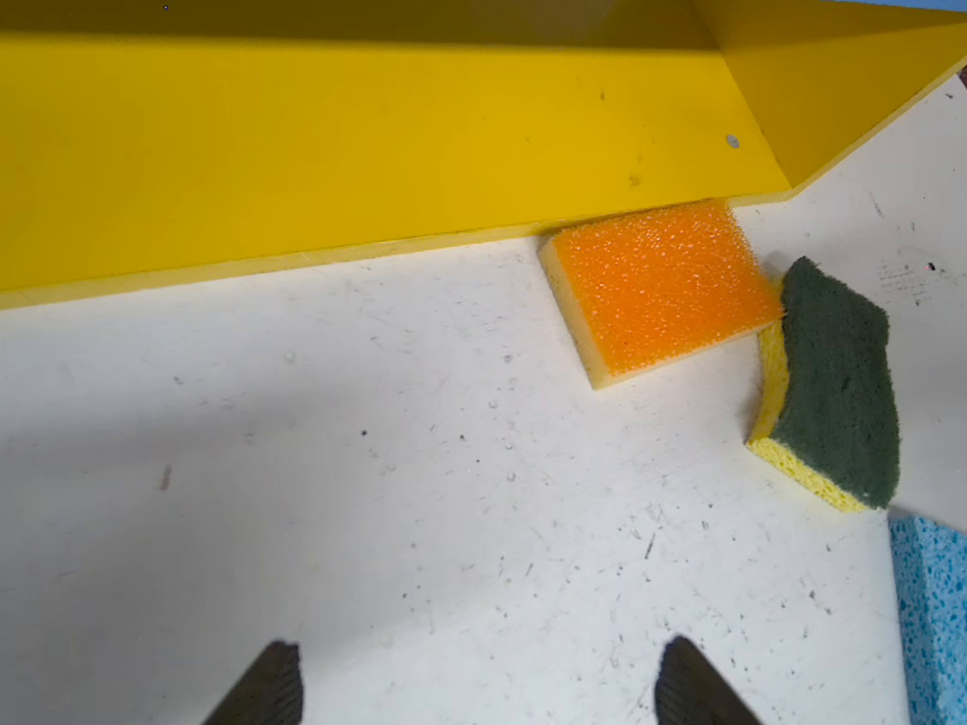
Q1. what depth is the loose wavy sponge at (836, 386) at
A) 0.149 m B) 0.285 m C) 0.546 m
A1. B

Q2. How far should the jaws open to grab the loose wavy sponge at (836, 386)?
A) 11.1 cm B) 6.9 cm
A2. B

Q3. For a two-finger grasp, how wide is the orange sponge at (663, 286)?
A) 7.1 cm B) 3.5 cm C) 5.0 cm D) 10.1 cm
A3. A

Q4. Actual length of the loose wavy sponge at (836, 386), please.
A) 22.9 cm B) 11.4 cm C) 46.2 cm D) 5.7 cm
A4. B

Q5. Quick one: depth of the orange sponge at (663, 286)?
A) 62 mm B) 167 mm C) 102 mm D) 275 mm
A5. D

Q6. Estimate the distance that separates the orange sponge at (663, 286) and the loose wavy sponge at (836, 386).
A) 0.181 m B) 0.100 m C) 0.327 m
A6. B

